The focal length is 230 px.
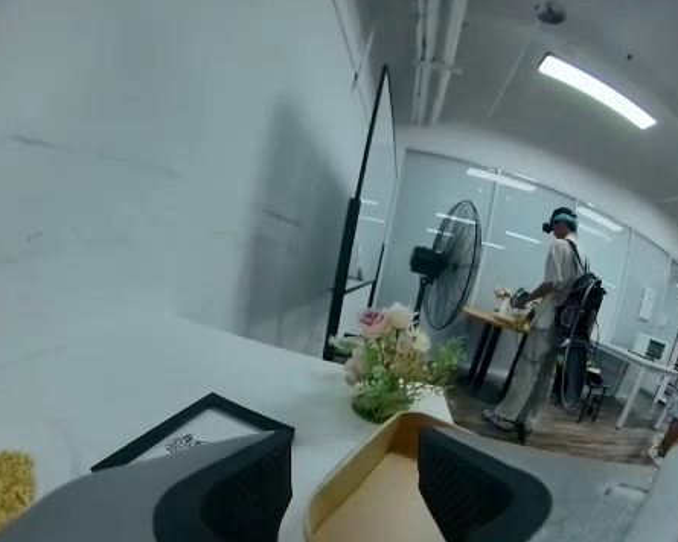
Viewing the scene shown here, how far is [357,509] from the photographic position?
0.113 m

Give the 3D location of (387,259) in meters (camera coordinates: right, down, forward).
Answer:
(0.556, -0.139, 2.634)

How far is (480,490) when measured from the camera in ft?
0.153

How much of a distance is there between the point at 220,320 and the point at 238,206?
34.6 cm

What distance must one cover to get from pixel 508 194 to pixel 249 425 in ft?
10.251

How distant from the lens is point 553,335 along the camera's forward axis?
1.113m

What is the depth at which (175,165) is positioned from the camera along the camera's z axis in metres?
0.447

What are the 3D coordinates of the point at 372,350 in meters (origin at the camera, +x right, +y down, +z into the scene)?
(0.040, 0.095, 0.261)

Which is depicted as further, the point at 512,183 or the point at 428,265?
the point at 512,183

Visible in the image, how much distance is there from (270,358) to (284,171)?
2.412 ft

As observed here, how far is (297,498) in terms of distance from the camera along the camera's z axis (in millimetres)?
128

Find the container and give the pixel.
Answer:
(383, 539)

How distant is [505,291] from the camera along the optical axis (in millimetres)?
1899

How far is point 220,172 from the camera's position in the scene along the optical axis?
1.901 feet

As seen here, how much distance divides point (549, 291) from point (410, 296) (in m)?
1.518

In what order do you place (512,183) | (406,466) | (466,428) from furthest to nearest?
(512,183), (466,428), (406,466)

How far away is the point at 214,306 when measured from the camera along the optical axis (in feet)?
2.071

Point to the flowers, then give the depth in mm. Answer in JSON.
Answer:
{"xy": [392, 363], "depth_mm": 252}

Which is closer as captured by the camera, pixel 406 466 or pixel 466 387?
pixel 406 466
